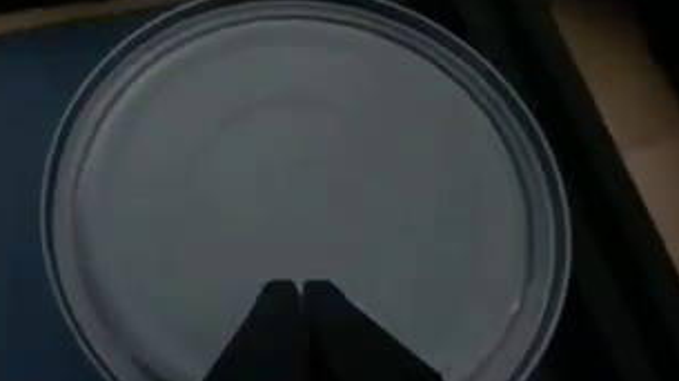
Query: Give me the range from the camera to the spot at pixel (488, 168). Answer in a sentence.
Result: It's roughly 12.6cm from the lens.
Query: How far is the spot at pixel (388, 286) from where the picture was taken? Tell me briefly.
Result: Looks like 11.8cm.
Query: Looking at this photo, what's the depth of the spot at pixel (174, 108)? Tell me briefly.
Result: Roughly 12.0cm.
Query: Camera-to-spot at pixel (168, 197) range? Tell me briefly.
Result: About 11.7cm from the camera.
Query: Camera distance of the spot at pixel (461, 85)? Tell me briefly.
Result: Approximately 13.0cm.
